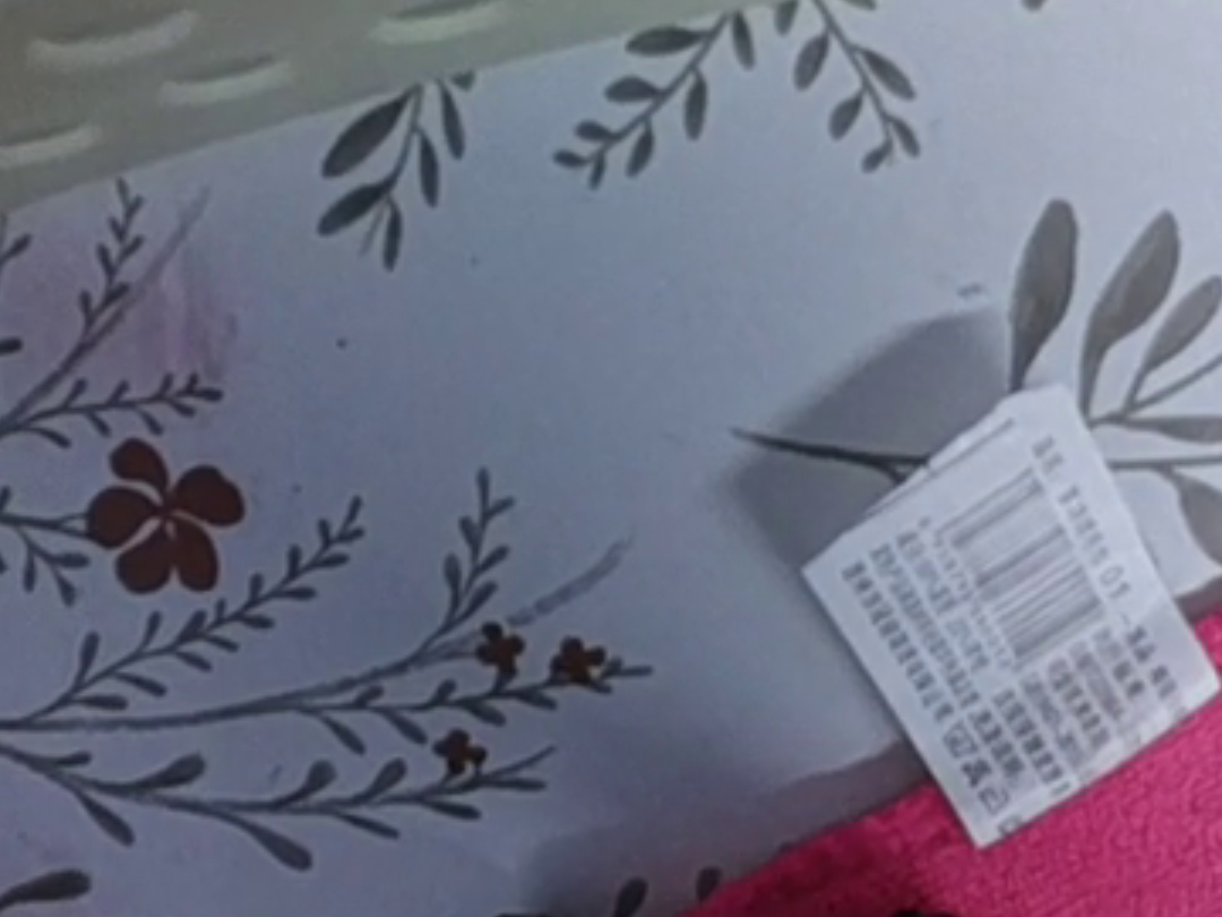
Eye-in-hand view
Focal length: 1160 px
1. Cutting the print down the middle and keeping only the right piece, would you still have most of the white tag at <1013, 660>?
yes
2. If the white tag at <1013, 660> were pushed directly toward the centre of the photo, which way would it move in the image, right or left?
left
